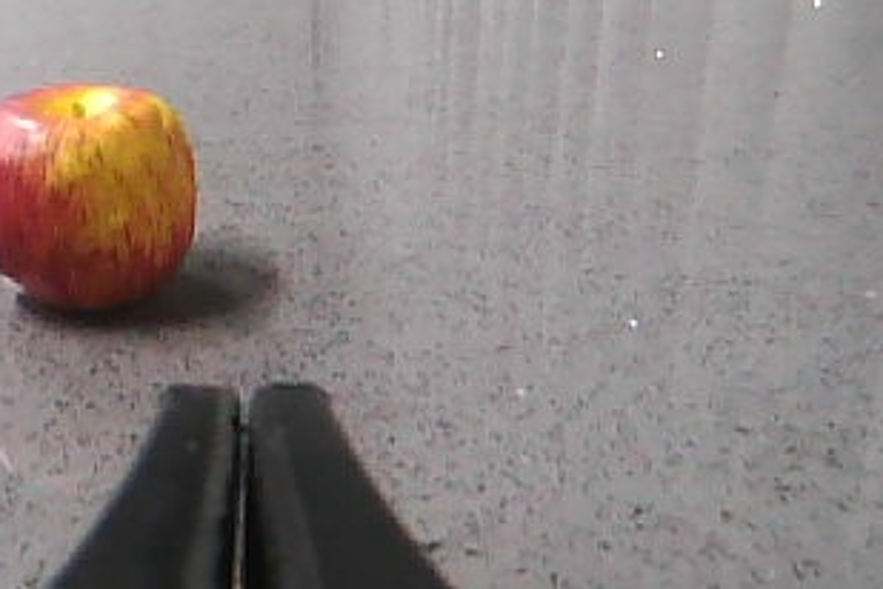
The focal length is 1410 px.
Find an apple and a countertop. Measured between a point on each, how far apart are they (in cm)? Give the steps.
Apple: pixel (84, 195), depth ≈ 41.8 cm
Countertop: pixel (621, 355), depth ≈ 40.6 cm
Gap across the image ≈ 16.2 cm
Depth gap = 41.8 - 40.6 = 1.2 cm
Straight-line distance = √(gap across the image² + depth gap²) = √(16.2² + 1.2²) = 16.2 cm
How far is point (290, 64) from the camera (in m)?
0.698
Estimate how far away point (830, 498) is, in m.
0.339
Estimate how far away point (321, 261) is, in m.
0.474
